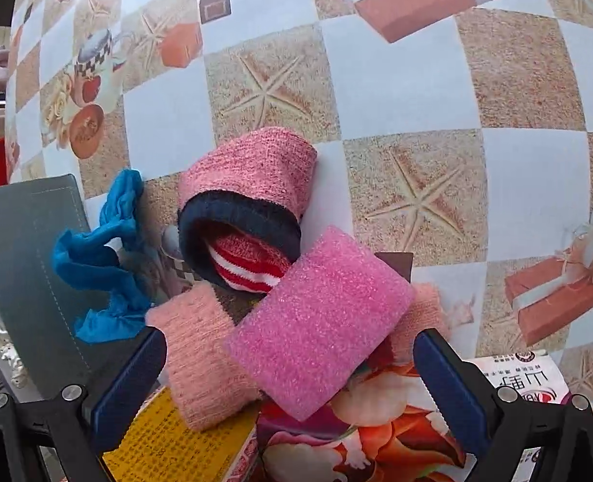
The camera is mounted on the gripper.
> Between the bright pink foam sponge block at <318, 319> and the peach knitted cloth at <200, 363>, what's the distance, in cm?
About 6.9 cm.
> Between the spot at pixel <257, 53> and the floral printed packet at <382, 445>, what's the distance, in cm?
About 18.7 cm.
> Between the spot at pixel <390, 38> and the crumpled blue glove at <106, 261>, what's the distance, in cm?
About 18.5 cm.
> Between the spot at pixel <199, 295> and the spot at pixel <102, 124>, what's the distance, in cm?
About 14.0 cm.
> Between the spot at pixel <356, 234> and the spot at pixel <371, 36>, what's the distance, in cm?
About 9.6 cm.
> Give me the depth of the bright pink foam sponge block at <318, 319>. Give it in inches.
About 4.3 in.
